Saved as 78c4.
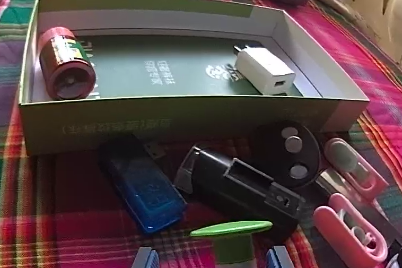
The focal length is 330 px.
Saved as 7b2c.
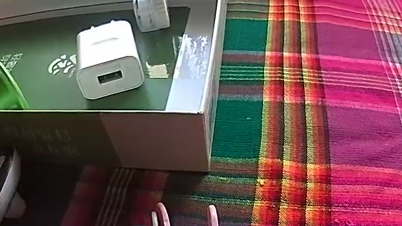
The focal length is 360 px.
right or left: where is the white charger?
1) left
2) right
1
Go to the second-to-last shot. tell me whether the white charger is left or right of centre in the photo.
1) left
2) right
2
